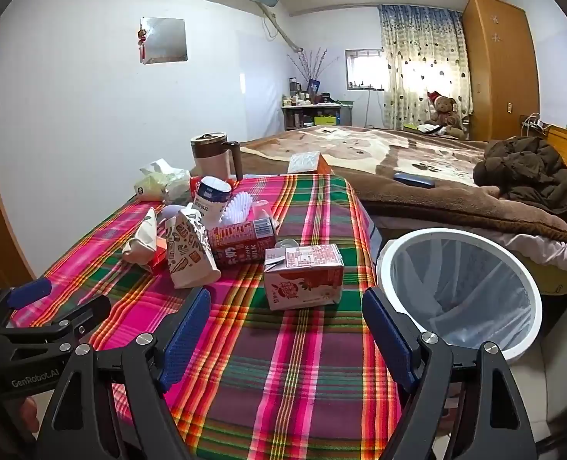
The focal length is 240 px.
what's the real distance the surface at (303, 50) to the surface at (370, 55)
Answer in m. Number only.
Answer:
0.8
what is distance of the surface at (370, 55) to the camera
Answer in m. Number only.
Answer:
2.0
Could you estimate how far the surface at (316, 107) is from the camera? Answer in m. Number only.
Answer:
2.4
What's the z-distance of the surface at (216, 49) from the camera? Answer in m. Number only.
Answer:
1.5
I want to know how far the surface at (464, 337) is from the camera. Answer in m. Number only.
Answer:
0.3
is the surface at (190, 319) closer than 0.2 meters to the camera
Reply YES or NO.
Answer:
YES
